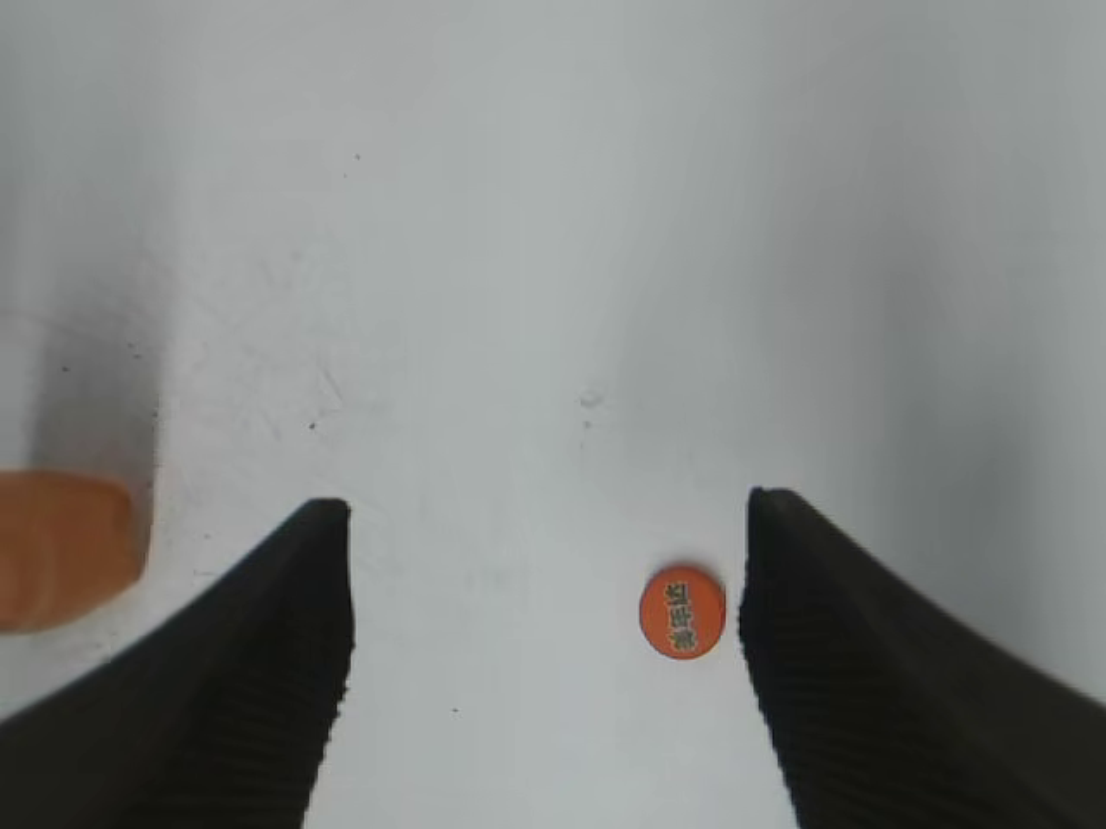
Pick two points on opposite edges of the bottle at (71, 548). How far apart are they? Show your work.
True span ≈ 5.3 cm
Opposite edges: (71, 475), (71, 620)
Apparent span = 620 - 475 = 145 px
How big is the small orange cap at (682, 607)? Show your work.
True span ≈ 3.0 cm
Opposite edges: (682, 565), (682, 658)
Apparent span = 658 - 565 = 93 px
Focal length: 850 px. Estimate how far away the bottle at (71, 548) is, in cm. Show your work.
Distance from the camera = focal length · true span / apparent span = 850 · 5.3 / 145 = 31.1 cm
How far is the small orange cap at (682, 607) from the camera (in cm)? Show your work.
Distance from the camera = focal length · true span / apparent span = 850 · 3.0 / 93 = 27.4 cm
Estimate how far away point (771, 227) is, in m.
0.29
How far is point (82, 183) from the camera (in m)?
0.36
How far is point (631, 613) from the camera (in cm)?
29.7
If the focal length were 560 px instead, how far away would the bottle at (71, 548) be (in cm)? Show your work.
Distance from the camera = focal length · true span / apparent span = 560 · 5.3 / 145 = 20.5 cm
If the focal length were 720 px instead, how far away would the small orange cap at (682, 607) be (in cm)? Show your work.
Distance from the camera = focal length · true span / apparent span = 720 · 3.0 / 93 = 23.2 cm
